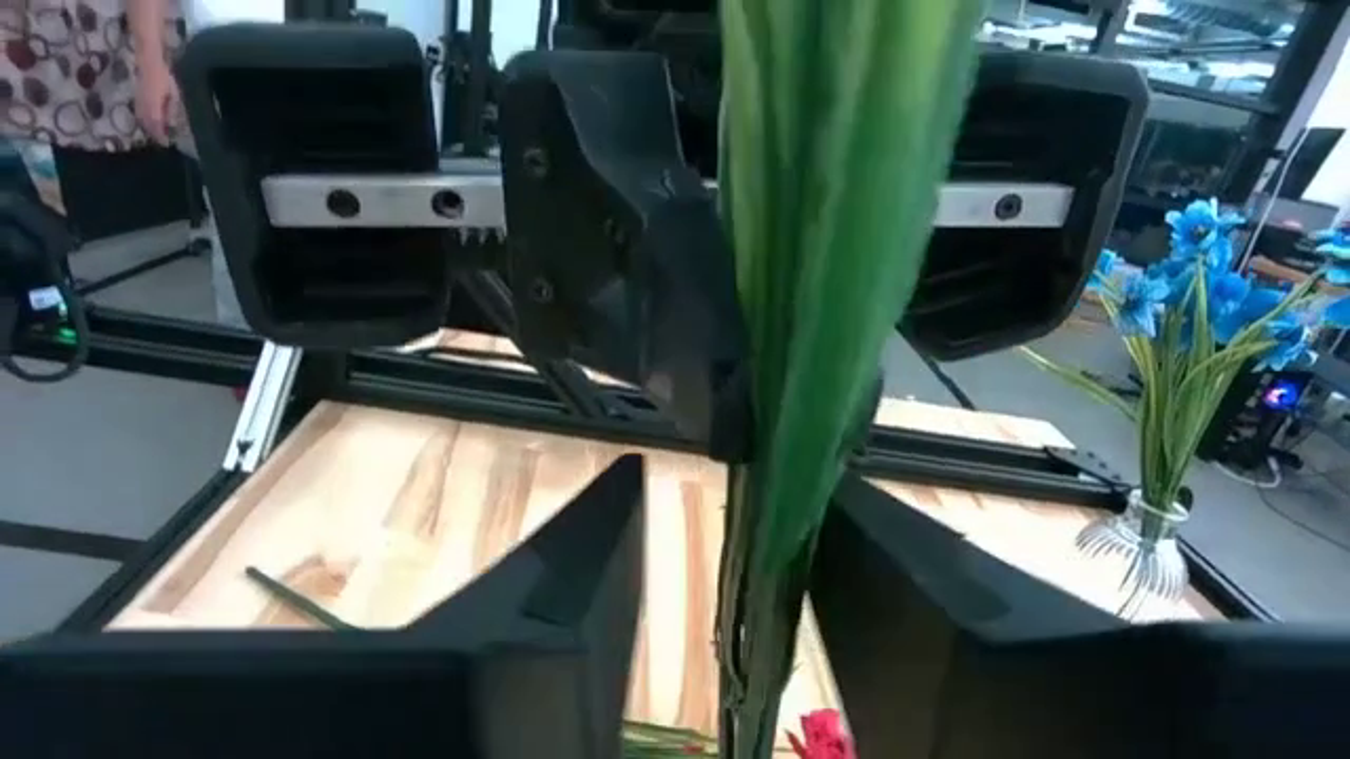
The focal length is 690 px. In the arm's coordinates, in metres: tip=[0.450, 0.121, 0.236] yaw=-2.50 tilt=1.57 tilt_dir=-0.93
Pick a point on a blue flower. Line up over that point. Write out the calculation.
Blue flower: pixel (1146, 292)
Going straight down, the gripper lands: below the image
Gap right in the image ≈ 0.237 m
Gap up in the image ≈ 0.251 m
Image right, in the arm's axes = (cos(yaw), sin(yaw)) = (cos(-2.50), sin(-2.50)) = (-0.801, -0.598)
Image up, in the arm's axes = (-sin(yaw), cos(yaw)) = (0.598, -0.801)
Move = gap right · image right + gap up · image up = 0.237 · (-0.801, -0.598) + 0.251 · (0.598, -0.801) = (-0.040, -0.343) m
Goal = tip + move = (0.450, 0.121) + (-0.040, -0.343) = (0.410, -0.222) m
Length of the move = √((-0.040)² + (-0.343)²) = 0.345 m
Lined up already (within 0.02 m)? 0.345 ≥ 0.02, so no
